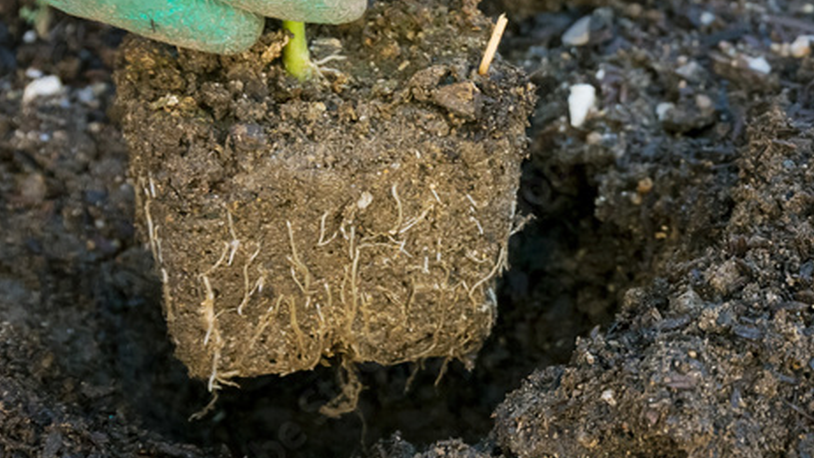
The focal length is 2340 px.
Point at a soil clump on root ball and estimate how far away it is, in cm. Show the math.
Location: (330, 187)
Edges: (161, 275), (531, 88)
Apparent size = √((531 - 161)² + (275 - 88)²) = 415 px
Real size ≈ 7.7 cm
Distance = focal length · real size / apparent size = 2340 · 7.7 / 415 = 43.4 cm
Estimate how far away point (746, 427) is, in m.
0.41
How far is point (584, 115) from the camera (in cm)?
49.3
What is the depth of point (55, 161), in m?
0.50
